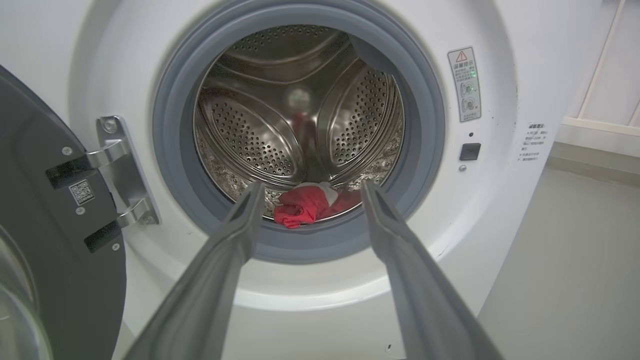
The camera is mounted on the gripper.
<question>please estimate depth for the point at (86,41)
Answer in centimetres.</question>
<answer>21.4</answer>
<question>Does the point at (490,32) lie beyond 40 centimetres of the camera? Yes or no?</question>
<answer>No</answer>
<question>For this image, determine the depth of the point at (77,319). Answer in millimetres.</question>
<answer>225</answer>
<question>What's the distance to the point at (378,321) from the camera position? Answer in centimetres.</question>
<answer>42.1</answer>
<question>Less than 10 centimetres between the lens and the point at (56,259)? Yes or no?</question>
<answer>No</answer>
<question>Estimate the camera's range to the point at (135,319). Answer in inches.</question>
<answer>14.9</answer>
